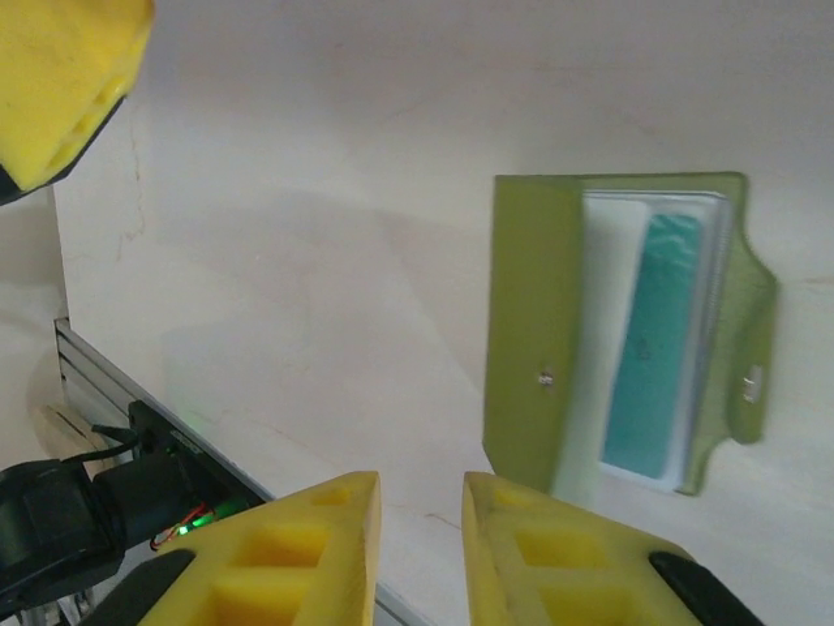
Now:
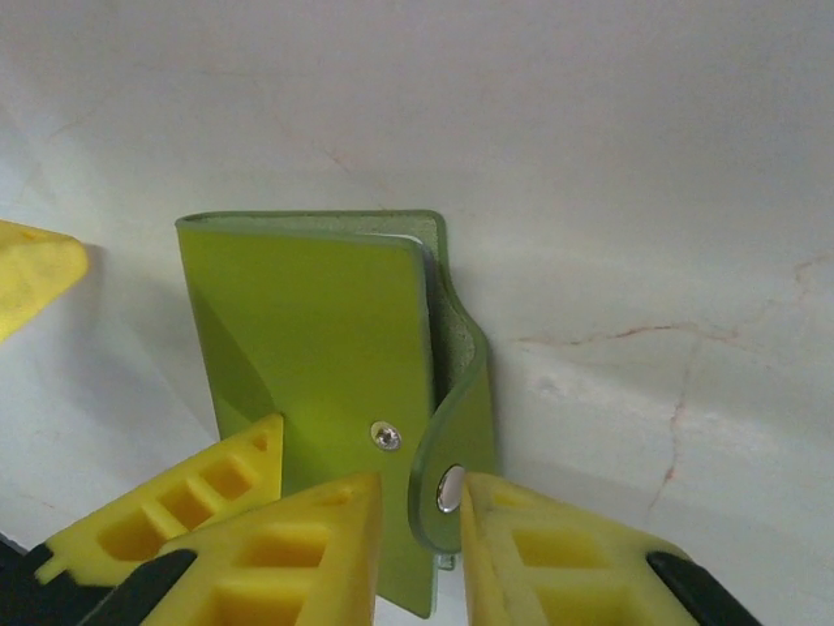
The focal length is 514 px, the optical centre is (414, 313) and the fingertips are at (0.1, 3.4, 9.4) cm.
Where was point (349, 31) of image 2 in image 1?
[685, 34]
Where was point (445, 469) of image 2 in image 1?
[743, 371]
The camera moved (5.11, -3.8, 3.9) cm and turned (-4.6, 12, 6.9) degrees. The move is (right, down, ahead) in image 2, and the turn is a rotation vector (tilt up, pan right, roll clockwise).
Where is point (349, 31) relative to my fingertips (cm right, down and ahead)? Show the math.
In image 1: (685, 34)
Lens distortion: small
With the camera's turn undone = (685, 34) rotated by (4.6, -12, -6.9) degrees = (533, -21)
Disparity in x = 533 - 349 = 184 px
Pixels from centre = 533 - 414 = 119 px
Depth = (focal length × move right - pixels from centre × move ahead) / disparity = (514 × 5.11 - 119 × 3.9) / 184 = (2626.54 - 464.1) / 184 = 2162.44 / 184 = 11.8 cm
Right of the camera = (x - centre x) × depth / focal length = (349 - 414) × 11.8 / 514 = -1.5 cm
Down from the camera = (y - centre y) × depth / focal length = (31 - 313) × 11.8 / 514 = -6.5 cm
From the fingertips = (right, down, depth) - fingertips = (-1.5, -6.5, 11.8) - (0.1, 3.4, 9.4) = (-1.6, -9.9, 2.4) cm
Between the fingers? no
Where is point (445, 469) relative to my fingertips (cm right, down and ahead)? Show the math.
In image 1: (743, 371)
Lens distortion: small
With the camera's turn undone = (743, 371) rotated by (4.6, -12, -6.9) degrees = (609, 296)
Disparity in y = 296 - 469 = -173 px
Pixels from centre = 296 - 313 = -17 px
Depth = (focal length × move down - pixels from centre × move ahead) / disparity = (514 × (-3.8) - (-17) × 3.9) / (-173) = (-1953.2 - (-66.3)) / (-173) = -1886.9 / (-173) = 10.9 cm
Right of the camera = (x - centre x) × depth / focal length = (445 - 414) × 10.9 / 514 = 0.7 cm
Down from the camera = (y - centre y) × depth / focal length = (469 - 313) × 10.9 / 514 = 3.3 cm
From the fingertips = (right, down, depth) - fingertips = (0.7, 3.3, 10.9) - (0.1, 3.4, 9.4) = (0.6, -0.1, 1.5) cm
Between the fingers? maybe
